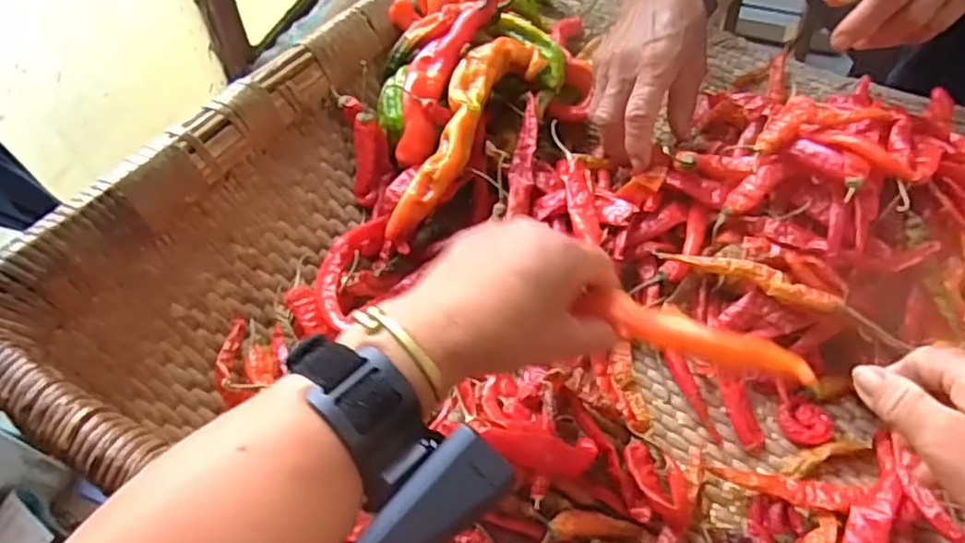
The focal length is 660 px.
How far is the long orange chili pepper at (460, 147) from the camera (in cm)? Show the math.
Opposite edges: (534, 46), (384, 239)
Physical size ~ 17.6 cm
Size in pixels = sqrt((534 - 384)**2 + (239 - 46)**2) = 244 px
Depth = focal length * physical size / size in pixels = 660 * 17.6 / 244 = 47.6 cm
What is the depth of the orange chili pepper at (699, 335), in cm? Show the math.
Opposite edges: (588, 302), (817, 380)
Physical size ~ 12.1 cm
Size in pixels = sqrt((817 - 588)**2 + (380 - 302)**2) = 242 px
Depth = focal length * physical size / size in pixels = 660 * 12.1 / 242 = 33.0 cm
